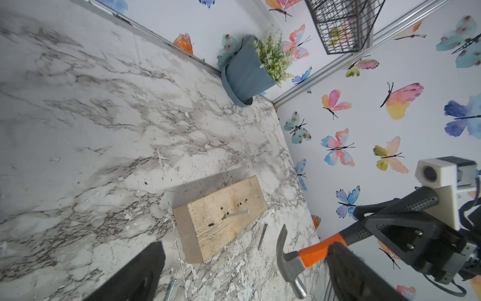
How much should the hand move in the plane perpendicular to the gripper's axis to point right at the blue-grey plant pot located at (x=246, y=79)?
Answer:
right: 1 cm; up: 5 cm
How far forward of the tool tip is the blue-grey plant pot located at (x=246, y=79), along the tool axis?
Answer:
about 43 cm
Does the wood block located at (x=206, y=232) lie closer than 8 cm to the tips of the claw?
Answer:
no
